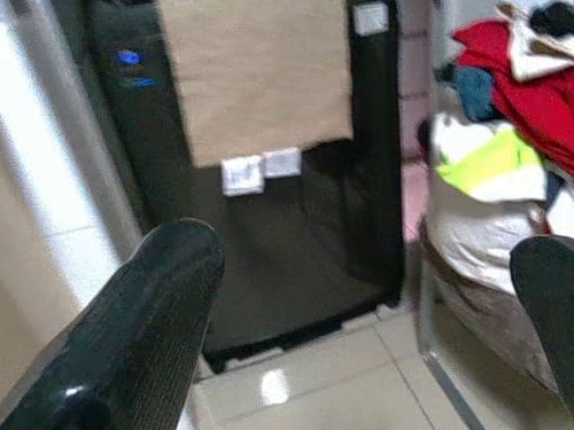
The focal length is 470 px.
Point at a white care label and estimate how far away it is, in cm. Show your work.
Position in the image: (241, 171)
Edge pixels: (222, 178), (263, 174)
Size in the image = √((263 - 222)² + (178 - 174)²) = 41 px
Physical size ≈ 7.4 cm
Distance from the camera = focal length × physical size / size in the image = 470 × 7.4 / 41 = 84.8 cm
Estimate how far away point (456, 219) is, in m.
0.634
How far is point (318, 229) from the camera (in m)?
0.999
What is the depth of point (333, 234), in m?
1.020
